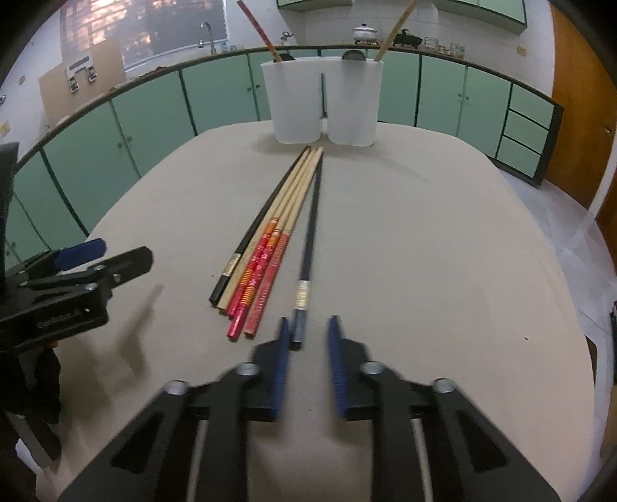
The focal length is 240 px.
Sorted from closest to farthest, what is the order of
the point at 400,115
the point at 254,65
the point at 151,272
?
1. the point at 151,272
2. the point at 254,65
3. the point at 400,115

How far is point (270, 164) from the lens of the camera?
10.30 inches

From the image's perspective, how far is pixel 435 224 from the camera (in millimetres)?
175

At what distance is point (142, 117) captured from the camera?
85.0 centimetres

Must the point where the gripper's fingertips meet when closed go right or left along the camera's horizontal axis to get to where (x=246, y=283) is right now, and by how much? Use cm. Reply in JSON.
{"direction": "left", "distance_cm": 4.0}

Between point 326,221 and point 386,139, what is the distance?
0.216m

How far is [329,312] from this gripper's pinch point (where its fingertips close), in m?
0.014

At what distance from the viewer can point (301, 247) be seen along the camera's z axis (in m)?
0.168

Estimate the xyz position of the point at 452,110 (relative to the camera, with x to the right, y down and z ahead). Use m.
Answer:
(1.113, -1.182, 1.295)

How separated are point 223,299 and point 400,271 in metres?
0.115

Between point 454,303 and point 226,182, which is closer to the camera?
point 454,303

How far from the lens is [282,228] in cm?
18.0

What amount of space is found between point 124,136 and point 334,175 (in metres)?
1.282

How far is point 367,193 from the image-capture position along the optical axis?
208 millimetres

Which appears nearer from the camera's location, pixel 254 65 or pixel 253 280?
pixel 253 280

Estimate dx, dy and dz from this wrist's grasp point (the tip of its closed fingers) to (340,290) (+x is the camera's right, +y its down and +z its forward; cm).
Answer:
(1.8, -2.0, 1.3)

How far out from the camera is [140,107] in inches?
31.48

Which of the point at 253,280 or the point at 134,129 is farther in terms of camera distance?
the point at 134,129

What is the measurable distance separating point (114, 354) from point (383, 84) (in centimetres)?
221.4

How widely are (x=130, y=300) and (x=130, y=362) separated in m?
0.055

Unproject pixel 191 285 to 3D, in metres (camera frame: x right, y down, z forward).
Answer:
(-0.083, 0.016, 0.153)

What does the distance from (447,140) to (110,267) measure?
0.464 m

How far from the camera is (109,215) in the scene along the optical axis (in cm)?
24.5

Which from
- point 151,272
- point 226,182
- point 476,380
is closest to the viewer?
point 476,380

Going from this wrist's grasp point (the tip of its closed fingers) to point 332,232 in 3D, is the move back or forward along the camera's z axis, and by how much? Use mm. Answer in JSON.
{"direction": "forward", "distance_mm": 47}

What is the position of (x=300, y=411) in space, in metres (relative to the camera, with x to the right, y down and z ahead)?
(-0.004, 0.071, 0.097)

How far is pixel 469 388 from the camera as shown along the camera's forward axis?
9.2cm
